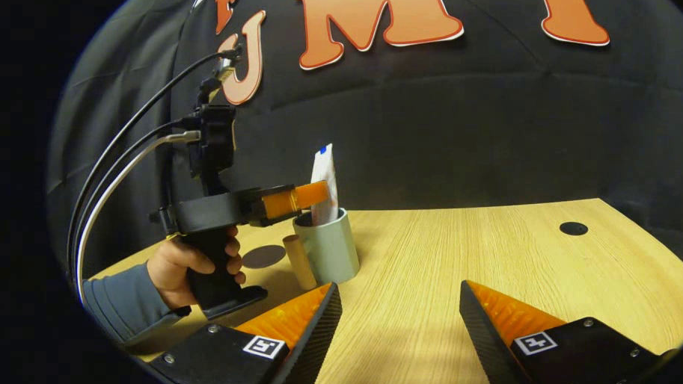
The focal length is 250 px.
Operator: How far off is the wooden table located at x=499, y=267 from the grey cup located at x=330, y=249 in cm?
Robot: about 23 centimetres
Operator: What is the Euclidean distance between the dark round coaster located at x=264, y=256 and the short tan cylinder located at x=300, y=261 in cm?
Robot: about 20 centimetres
Operator: What's the depth of the grey cup located at x=330, y=249 in this frame in cm?
Robot: about 30 centimetres
Operator: Estimate the camera's range to the wooden table located at x=499, y=267. (in cm)
Robot: about 25 centimetres
Operator: Give me the depth of the short tan cylinder located at x=300, y=261. (in cm)
Robot: about 28 centimetres
Operator: Q: distance between the surface at x=391, y=352 and the surface at x=472, y=163 in cm?
Robot: about 40 centimetres
Operator: Which is farther away in this picture, the surface at x=360, y=229 or the surface at x=391, y=352?
Robot: the surface at x=360, y=229
Operator: How far off is the surface at x=350, y=273 from whoever took this picture in cm?
Robot: about 33 centimetres
